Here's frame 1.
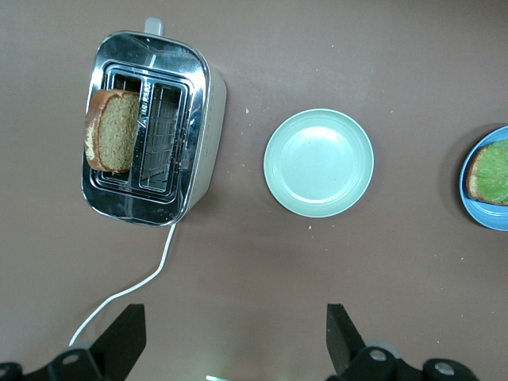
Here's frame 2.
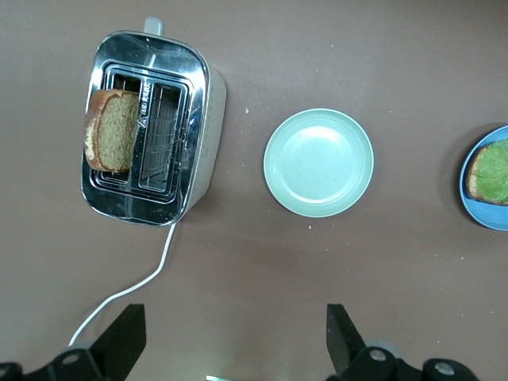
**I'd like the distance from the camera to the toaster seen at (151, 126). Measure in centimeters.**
40.8 centimetres

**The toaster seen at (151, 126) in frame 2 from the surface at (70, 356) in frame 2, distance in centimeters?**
34.6 centimetres

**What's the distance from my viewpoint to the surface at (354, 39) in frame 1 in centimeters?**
53.5 centimetres

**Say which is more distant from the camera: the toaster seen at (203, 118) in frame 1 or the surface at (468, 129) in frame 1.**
The surface at (468, 129) in frame 1

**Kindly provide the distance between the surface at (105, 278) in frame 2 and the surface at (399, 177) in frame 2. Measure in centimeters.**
62.8 centimetres

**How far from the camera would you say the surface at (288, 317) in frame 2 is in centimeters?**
64.9 centimetres

